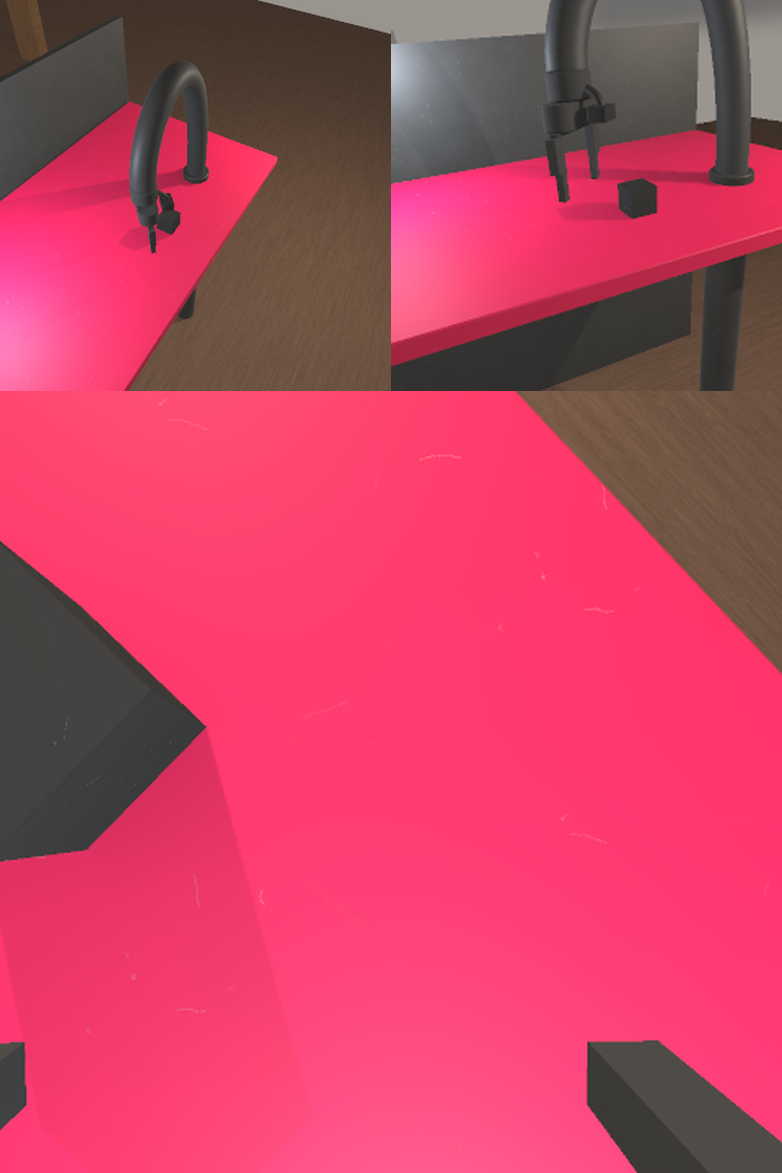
From the camera's viewpoint, is the spot at 423,663 closer in than the block at 11,706? Reply YES or NO.
=> NO
What's the distance from my viewpoint to the spot at 13,857, in inches?
=> around 5.0 inches
From where this photo was taken, how far away is the spot at 770,817, in inches?
=> around 7.3 inches
At what distance from the camera does the spot at 168,556 appear, in inches?
=> around 6.9 inches
What is the distance between the camera and the spot at 91,462, in inches?
=> around 6.8 inches
